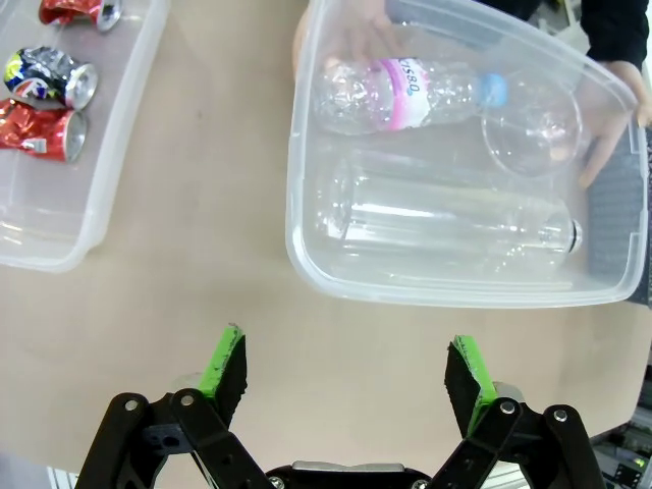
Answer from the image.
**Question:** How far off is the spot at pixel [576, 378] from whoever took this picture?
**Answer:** The z-distance from the camera to the spot at pixel [576, 378] is 49 cm.

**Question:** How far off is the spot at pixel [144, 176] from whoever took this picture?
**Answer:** The z-distance from the camera to the spot at pixel [144, 176] is 34 cm.

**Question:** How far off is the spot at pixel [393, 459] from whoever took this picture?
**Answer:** The z-distance from the camera to the spot at pixel [393, 459] is 41 cm.

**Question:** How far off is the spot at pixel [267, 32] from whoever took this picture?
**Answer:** The z-distance from the camera to the spot at pixel [267, 32] is 37 cm.

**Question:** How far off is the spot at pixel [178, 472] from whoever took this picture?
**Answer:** The z-distance from the camera to the spot at pixel [178, 472] is 35 cm.

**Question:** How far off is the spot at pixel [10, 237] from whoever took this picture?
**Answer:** The z-distance from the camera to the spot at pixel [10, 237] is 30 cm.

